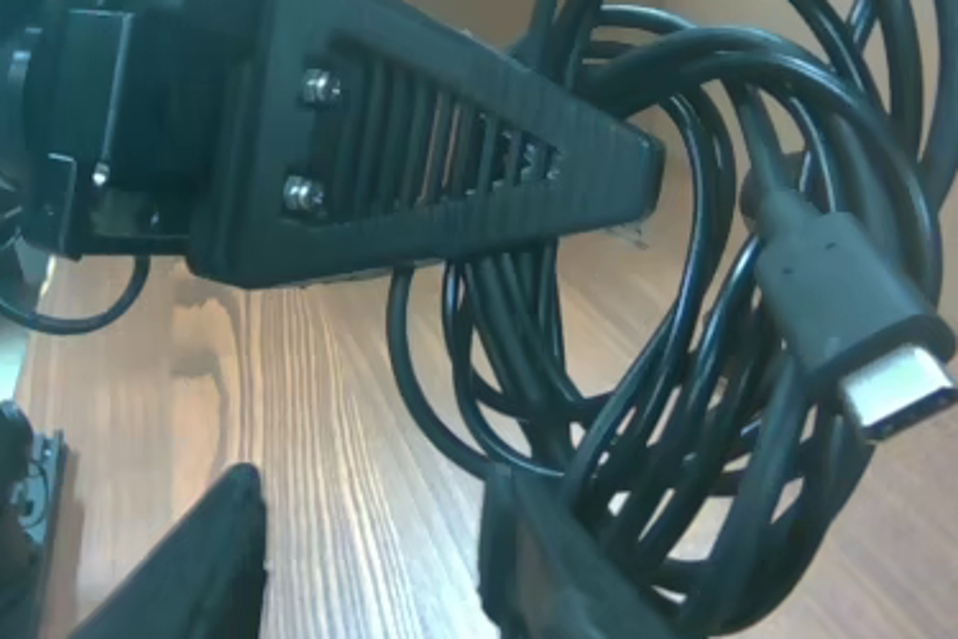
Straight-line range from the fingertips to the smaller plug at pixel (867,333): 56 millimetres.
